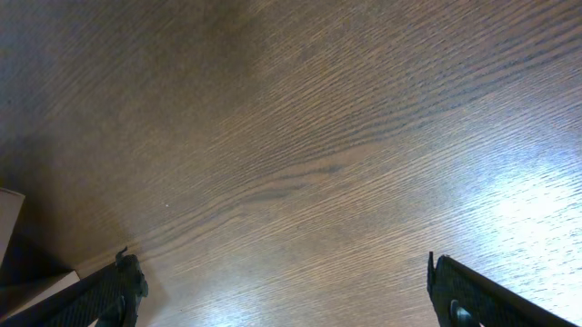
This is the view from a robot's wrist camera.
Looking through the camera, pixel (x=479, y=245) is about 0.235 m away.
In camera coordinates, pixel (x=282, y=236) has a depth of 0.273 m.
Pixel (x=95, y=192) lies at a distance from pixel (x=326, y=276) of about 0.253 m.
